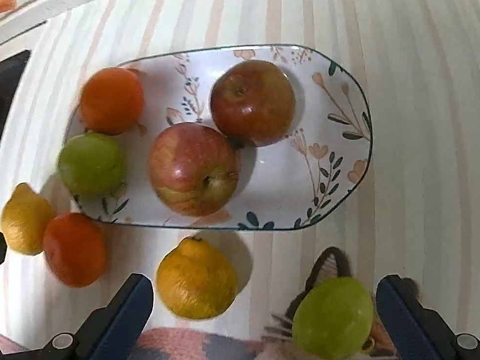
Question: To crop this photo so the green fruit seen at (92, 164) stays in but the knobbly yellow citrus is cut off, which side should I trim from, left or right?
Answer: right

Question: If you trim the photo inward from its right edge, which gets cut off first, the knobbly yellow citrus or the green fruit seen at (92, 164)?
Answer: the knobbly yellow citrus

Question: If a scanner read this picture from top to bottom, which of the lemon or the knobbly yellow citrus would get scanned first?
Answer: the lemon

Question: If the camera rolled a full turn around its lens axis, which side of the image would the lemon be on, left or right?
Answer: left

